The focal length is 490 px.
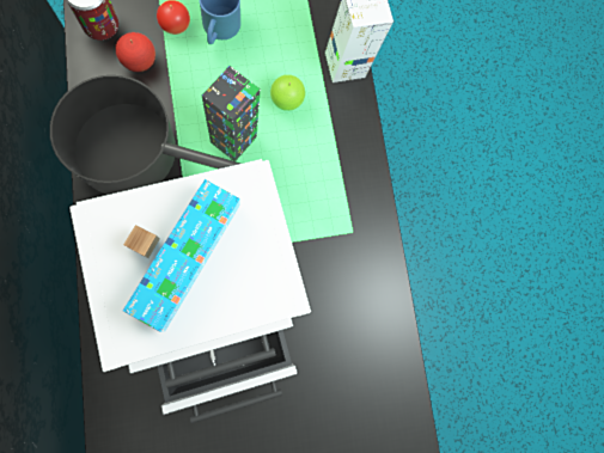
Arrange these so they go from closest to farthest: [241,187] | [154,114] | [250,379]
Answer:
[241,187], [250,379], [154,114]

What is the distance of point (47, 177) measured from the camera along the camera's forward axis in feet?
3.34

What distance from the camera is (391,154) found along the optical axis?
1.69 meters

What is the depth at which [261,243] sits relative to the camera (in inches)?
25.26

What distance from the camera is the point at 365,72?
102.5 cm

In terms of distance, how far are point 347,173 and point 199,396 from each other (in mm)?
509

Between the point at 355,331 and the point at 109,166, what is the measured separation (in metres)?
0.57

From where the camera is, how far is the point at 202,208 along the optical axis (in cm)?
60.2

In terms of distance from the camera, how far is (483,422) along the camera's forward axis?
61.39 inches

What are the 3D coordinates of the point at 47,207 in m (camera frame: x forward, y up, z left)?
(1.002, 0.040, 0.522)

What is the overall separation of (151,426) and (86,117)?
0.59m

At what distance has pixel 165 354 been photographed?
62.2 centimetres

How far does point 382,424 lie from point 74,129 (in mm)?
803

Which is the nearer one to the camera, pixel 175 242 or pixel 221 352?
pixel 175 242

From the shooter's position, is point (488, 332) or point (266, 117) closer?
point (266, 117)

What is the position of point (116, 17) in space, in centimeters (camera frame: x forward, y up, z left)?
(98.6, 42.6, 37.7)

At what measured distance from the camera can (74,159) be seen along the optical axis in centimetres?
93.4
